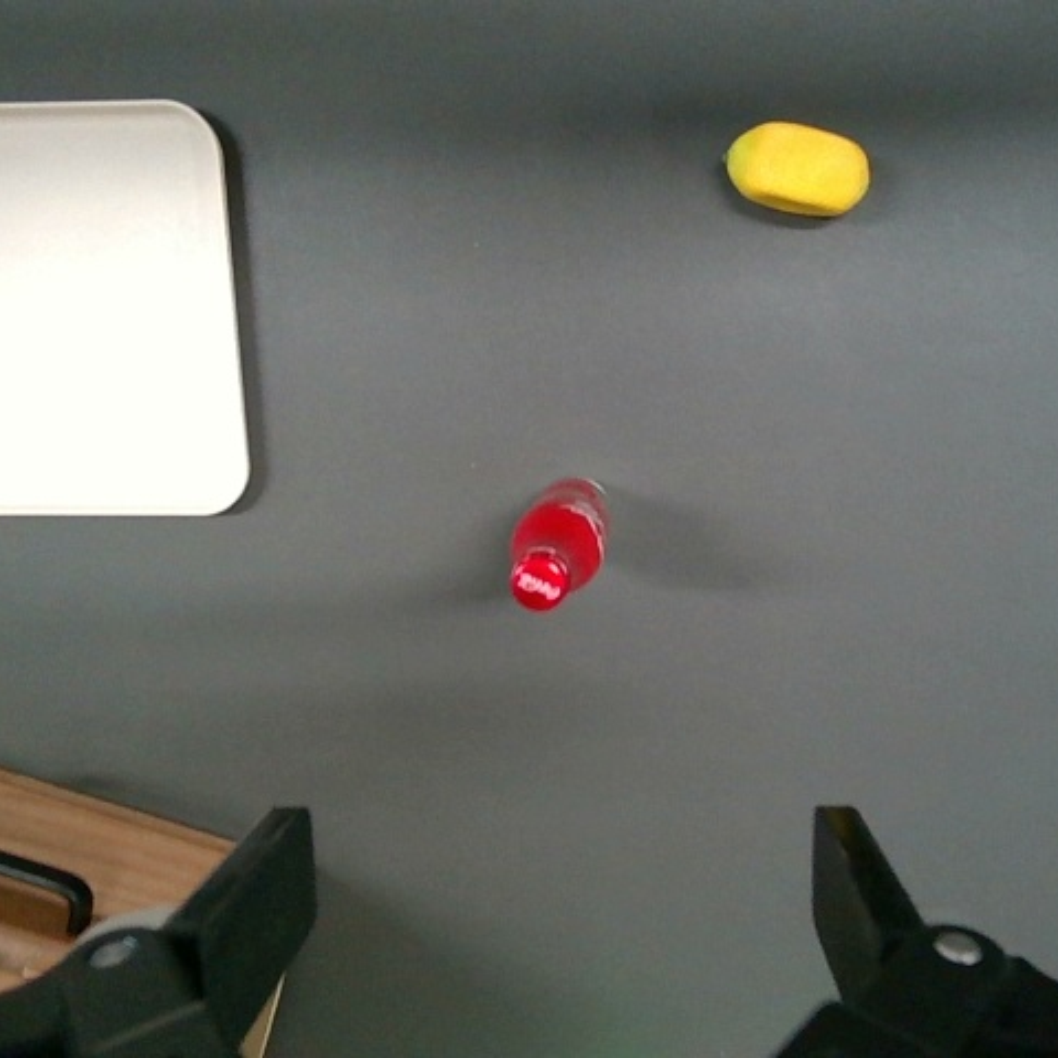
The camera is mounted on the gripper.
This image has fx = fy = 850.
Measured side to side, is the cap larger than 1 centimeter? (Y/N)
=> Y.
